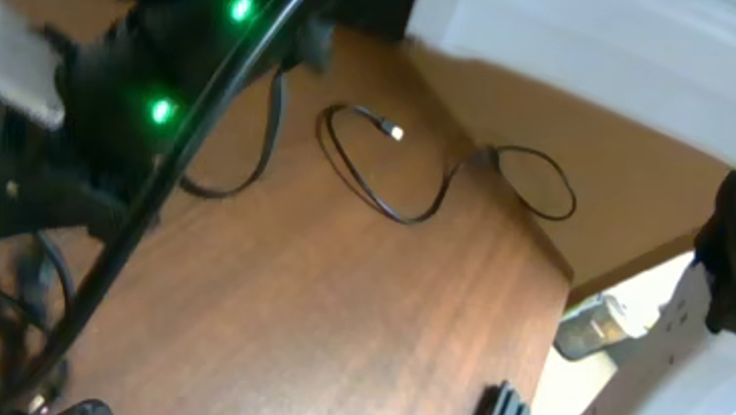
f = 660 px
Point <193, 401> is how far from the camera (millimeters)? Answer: 465 mm
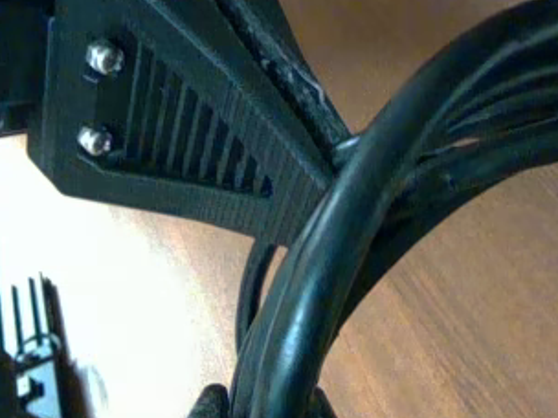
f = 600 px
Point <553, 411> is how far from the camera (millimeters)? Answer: 456 mm
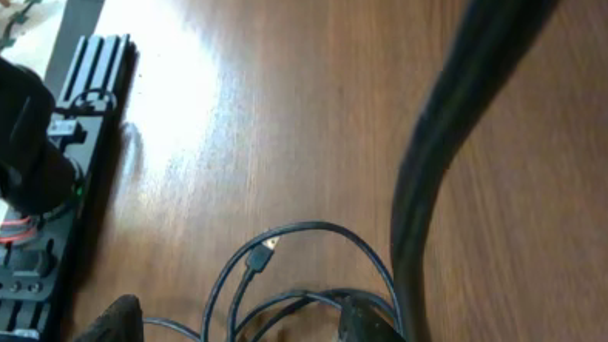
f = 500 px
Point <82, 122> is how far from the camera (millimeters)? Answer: 466 mm
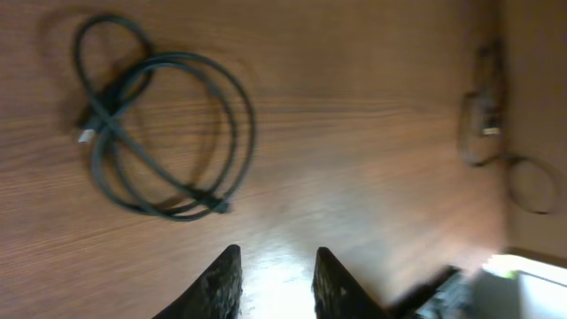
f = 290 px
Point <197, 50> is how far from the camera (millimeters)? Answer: 282 mm
